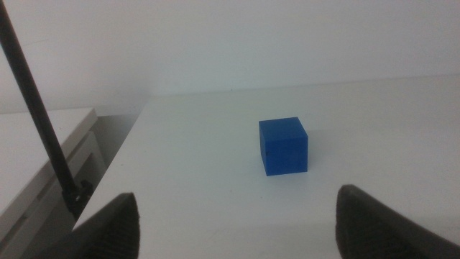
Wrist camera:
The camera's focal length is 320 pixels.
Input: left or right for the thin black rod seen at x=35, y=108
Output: Left.
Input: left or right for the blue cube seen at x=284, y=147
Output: Right.
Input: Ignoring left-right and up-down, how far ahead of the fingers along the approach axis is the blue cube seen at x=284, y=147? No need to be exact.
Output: 24 cm.
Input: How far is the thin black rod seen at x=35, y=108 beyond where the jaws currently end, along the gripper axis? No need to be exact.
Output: 32 cm.
